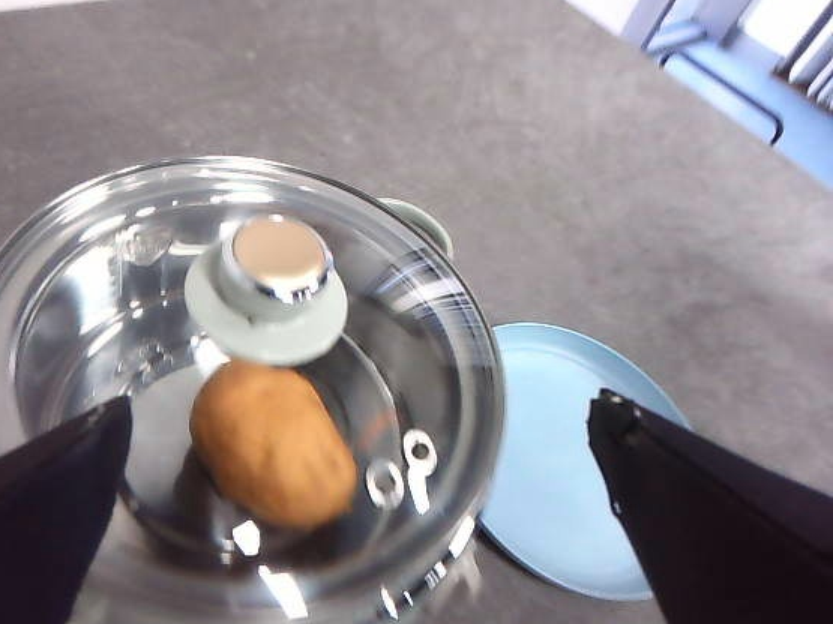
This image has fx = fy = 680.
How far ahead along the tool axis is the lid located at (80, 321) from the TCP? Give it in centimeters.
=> 19.8 cm
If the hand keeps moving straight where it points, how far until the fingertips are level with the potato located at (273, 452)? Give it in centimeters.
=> 15.5 cm
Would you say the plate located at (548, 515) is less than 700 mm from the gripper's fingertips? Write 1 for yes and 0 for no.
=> 1
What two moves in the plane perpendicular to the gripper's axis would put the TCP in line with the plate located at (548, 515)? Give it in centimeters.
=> Right 12.0 cm, down 22.8 cm
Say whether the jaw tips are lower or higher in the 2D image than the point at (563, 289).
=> Lower
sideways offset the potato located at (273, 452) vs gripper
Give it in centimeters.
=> Left 4.2 cm
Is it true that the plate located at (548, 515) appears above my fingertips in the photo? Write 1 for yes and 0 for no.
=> 0
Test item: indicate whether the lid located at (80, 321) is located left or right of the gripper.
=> Left
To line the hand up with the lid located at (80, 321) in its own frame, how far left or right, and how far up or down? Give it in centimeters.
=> Left 14.2 cm, down 6.9 cm
